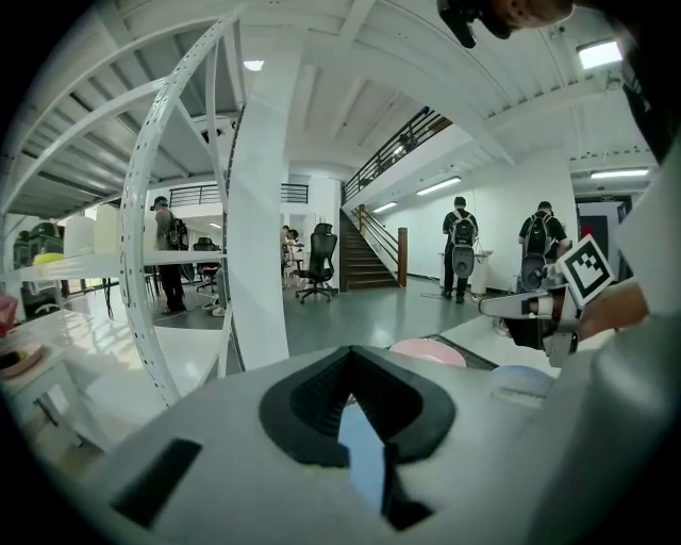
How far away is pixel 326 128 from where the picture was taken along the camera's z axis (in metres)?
5.22

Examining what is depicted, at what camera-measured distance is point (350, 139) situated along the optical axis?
19.635 feet

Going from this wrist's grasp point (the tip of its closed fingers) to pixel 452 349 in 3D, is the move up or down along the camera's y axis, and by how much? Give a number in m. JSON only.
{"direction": "down", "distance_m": 0.231}

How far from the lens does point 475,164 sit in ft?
7.67

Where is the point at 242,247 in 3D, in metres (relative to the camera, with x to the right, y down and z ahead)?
(-0.427, -0.085, 0.582)

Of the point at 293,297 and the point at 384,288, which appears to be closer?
the point at 293,297

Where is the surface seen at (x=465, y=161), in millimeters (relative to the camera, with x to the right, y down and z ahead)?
(2300, -2069, 2303)

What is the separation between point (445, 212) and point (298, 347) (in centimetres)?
407.5

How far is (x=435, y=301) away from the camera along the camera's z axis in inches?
87.14

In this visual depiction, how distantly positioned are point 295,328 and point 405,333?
3.545 feet

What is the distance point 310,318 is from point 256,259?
4.197 ft

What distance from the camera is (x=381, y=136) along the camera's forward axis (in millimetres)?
5607

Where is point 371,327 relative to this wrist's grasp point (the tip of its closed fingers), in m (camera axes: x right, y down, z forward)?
(0.250, 0.548, 1.435)

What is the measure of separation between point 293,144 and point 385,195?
15.339 feet

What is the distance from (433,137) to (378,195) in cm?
227.6

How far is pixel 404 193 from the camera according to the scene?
13.865ft

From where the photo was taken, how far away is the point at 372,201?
4878 mm

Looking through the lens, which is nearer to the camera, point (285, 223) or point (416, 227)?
point (416, 227)

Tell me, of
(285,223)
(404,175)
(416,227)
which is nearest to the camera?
(404,175)

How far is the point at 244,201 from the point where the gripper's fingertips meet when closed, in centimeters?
70.5

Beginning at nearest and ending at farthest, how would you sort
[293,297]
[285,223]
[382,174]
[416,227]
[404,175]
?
[293,297] < [404,175] < [382,174] < [416,227] < [285,223]

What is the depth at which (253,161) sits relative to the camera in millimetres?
555

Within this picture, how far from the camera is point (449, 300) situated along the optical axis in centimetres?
220.6

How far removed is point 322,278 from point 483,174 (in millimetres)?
3727

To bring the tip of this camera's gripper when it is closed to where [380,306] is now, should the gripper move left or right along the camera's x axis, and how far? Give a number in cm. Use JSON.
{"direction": "right", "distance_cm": 46.4}

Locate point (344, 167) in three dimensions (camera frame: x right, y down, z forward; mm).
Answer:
(-103, -4768, 6821)
